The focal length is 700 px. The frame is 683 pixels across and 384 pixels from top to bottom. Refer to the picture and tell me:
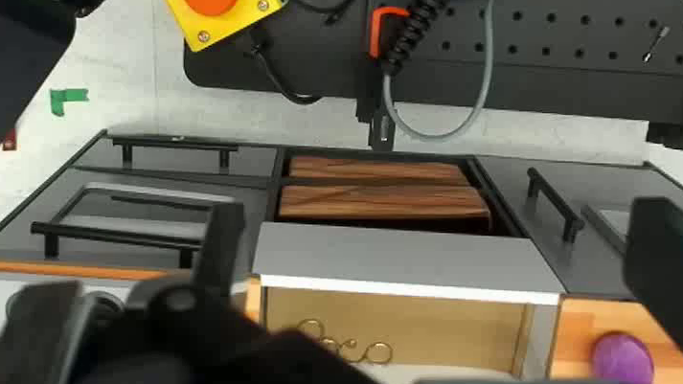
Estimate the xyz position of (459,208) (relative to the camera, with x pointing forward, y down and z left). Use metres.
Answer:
(1.080, 0.024, -0.178)

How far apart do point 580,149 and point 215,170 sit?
2.296ft

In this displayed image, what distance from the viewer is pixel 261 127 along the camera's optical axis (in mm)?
1338

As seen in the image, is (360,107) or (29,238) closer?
(360,107)

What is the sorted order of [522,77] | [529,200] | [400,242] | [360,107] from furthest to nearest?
[529,200], [400,242], [360,107], [522,77]

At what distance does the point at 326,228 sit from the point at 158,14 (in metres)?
0.57

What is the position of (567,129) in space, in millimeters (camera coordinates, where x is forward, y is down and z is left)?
(1352, -120, -430)

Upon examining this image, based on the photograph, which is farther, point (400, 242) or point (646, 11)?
point (400, 242)

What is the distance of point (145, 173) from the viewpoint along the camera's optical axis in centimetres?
114.0

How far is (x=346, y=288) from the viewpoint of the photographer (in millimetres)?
840

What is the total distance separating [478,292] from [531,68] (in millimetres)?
342

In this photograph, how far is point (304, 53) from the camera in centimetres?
56.0

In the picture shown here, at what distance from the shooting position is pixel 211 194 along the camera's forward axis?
1.08 m

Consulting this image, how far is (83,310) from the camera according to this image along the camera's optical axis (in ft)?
0.36

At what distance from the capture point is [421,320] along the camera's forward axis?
0.89 meters

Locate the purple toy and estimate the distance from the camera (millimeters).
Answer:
(623, 359), 795 millimeters

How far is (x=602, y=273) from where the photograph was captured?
88.7 centimetres

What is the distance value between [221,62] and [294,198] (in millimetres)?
545
